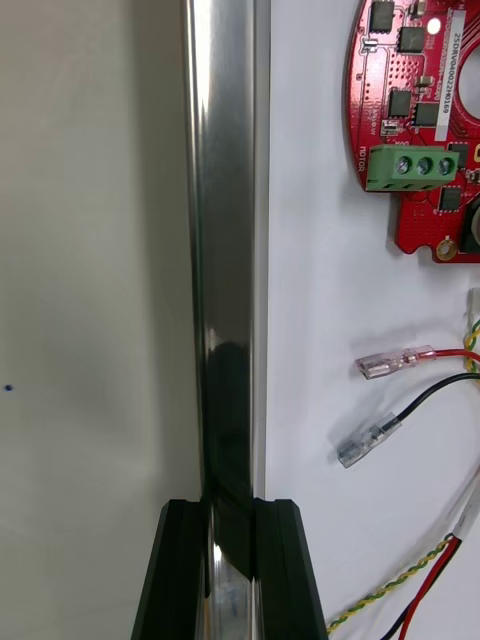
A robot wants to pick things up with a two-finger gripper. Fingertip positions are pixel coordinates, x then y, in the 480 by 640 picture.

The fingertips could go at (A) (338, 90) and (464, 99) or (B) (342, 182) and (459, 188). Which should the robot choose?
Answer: B

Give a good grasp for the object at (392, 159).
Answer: [[344, 160], [459, 182]]

